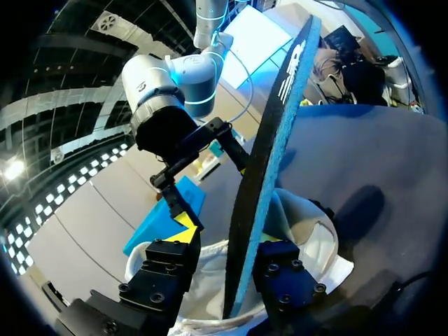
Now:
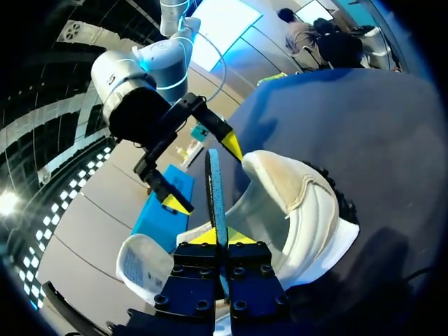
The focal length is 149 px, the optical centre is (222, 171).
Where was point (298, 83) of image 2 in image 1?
[321, 115]
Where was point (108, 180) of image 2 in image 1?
[119, 176]
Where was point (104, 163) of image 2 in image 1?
[119, 159]
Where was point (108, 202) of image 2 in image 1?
[116, 198]
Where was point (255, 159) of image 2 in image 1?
moved
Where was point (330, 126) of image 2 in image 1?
[345, 165]
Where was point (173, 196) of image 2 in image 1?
[186, 213]
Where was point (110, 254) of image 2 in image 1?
[107, 247]
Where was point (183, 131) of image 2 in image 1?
hidden
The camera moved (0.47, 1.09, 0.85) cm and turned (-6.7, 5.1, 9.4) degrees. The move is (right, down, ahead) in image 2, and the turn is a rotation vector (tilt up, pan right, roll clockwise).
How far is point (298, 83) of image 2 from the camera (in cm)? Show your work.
Match in image 1: (321, 115)
Lens distortion: too large to triangulate
Depth by eye ~ 36.6 cm
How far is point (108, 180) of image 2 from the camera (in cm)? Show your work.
Match in image 1: (119, 176)
Lens distortion: too large to triangulate
Depth by eye ~ 183.4 cm
